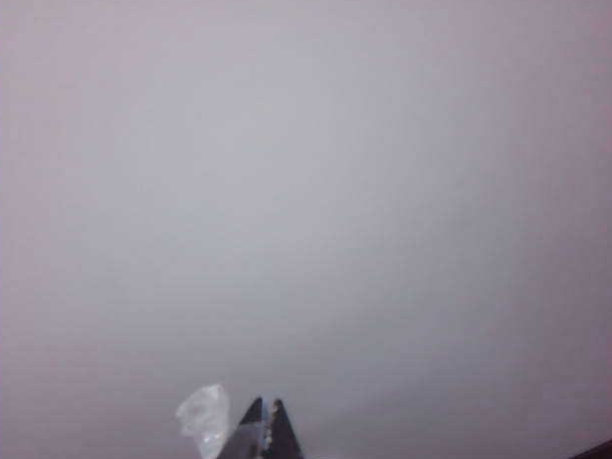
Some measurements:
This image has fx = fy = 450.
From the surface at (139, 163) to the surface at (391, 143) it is 328 mm.
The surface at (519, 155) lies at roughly 626 mm from the camera.
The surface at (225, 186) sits 598 mm from the camera.
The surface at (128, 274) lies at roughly 627 mm from the camera.
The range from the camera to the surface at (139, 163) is 579 mm.
